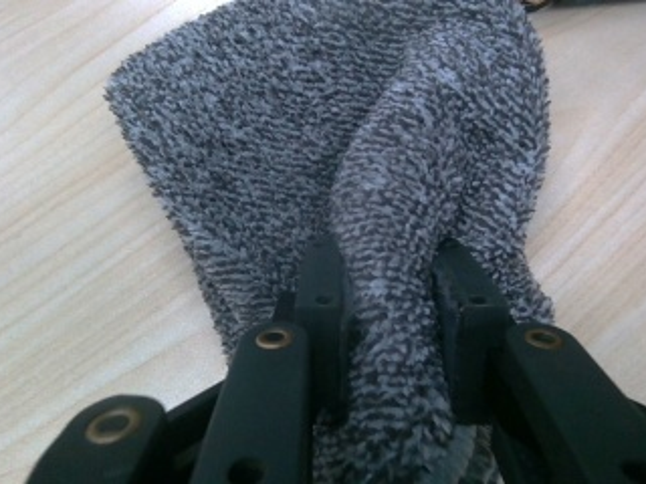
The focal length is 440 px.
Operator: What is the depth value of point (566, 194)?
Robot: 4.9 in.
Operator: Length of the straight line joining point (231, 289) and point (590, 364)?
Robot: 2.5 in.
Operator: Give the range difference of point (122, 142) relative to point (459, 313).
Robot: 3.3 in.
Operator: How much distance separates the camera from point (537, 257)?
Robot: 4.7 in.
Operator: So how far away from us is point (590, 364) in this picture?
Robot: 2.4 in.
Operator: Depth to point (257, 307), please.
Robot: 3.5 in.
